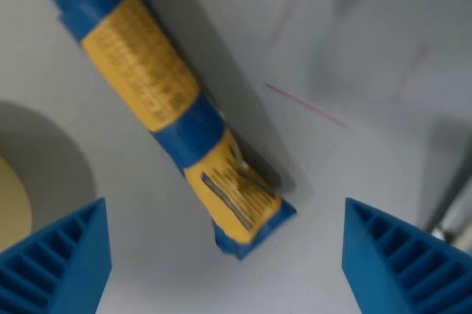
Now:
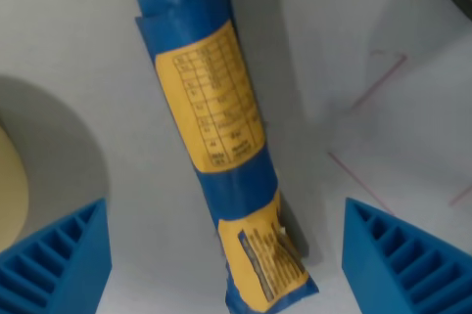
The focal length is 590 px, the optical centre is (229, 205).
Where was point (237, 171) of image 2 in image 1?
[179, 121]
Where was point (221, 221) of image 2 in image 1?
[185, 169]
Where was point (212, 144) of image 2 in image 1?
[151, 103]
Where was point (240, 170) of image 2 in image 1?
[182, 119]
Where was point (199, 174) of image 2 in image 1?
[152, 134]
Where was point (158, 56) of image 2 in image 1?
[82, 41]
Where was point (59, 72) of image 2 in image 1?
[17, 84]
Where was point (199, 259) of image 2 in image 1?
[188, 214]
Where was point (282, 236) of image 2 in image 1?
[244, 170]
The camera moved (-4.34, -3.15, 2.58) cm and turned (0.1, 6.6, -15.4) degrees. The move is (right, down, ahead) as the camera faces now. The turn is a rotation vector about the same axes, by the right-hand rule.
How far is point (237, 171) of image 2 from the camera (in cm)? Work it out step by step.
Same point in image 1: (179, 121)
Lens distortion: small
Without the rotation = (179, 121) rotated by (-0.1, -6.6, 15.4) degrees = (135, 101)
Disparity in x = 135 - 237 = -102 px
Pixels from centre = 135 - 229 = -94 px
Depth = (focal length × move right - pixels from centre × move ahead) / disparity = (590 × (-4.34) - (-94) × 2.58) / (-102) = (-2560.6 - (-242.52)) / (-102) = -2318.08 / (-102) = 22.7 cm
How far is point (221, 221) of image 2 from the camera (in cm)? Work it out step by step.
Same point in image 1: (185, 169)
Lens distortion: small
Without the rotation = (185, 169) rotated by (-0.1, -6.6, 15.4) degrees = (128, 150)
Disparity in x = 128 - 221 = -93 px
Pixels from centre = 128 - 229 = -101 px
Depth = (focal length × move right - pixels from centre × move ahead) / disparity = (590 × (-4.34) - (-101) × 2.58) / (-93) = (-2560.6 - (-260.58)) / (-93) = -2300.02 / (-93) = 24.7 cm
